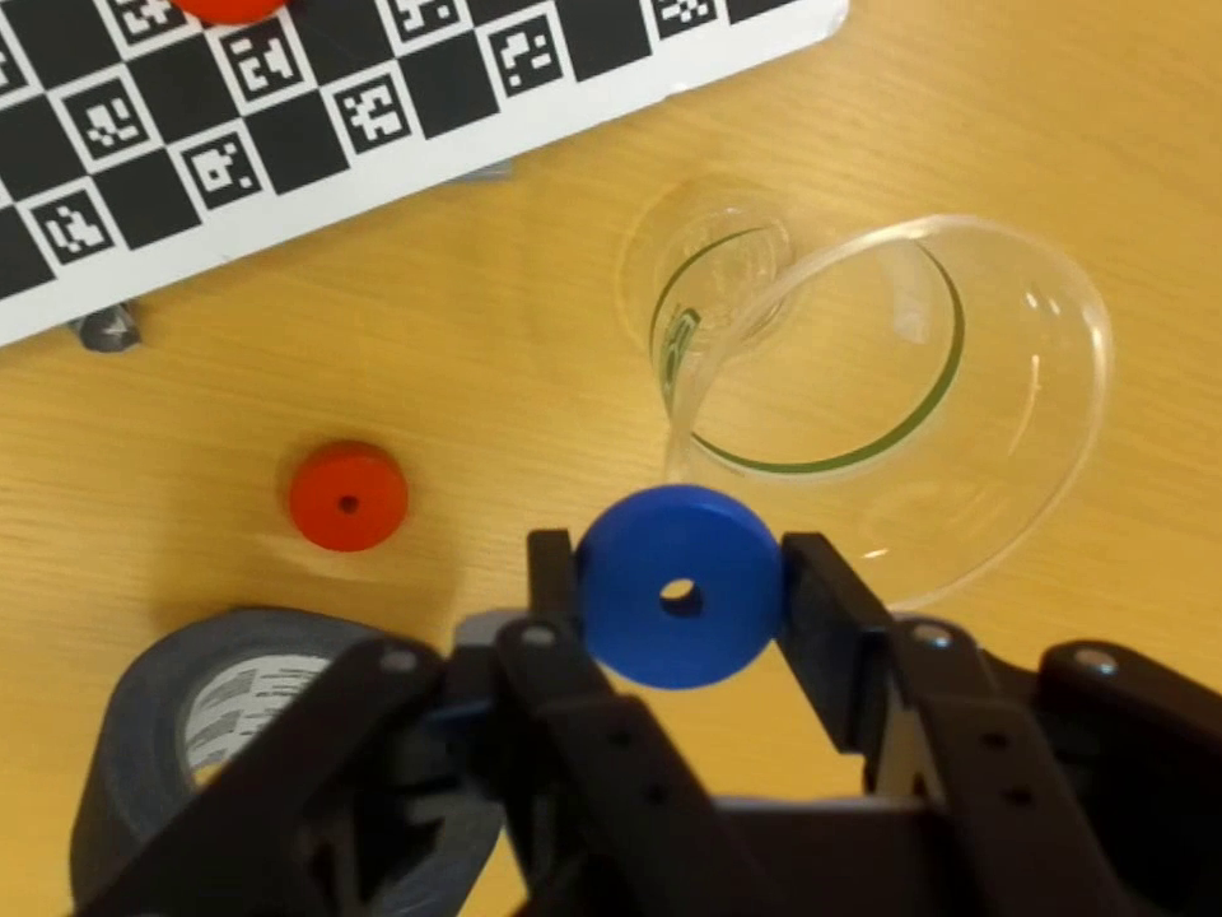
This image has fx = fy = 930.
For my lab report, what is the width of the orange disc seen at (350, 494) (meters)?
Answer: 0.037 m wide.
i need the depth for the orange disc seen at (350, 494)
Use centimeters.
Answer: Approximately 29.5 cm.
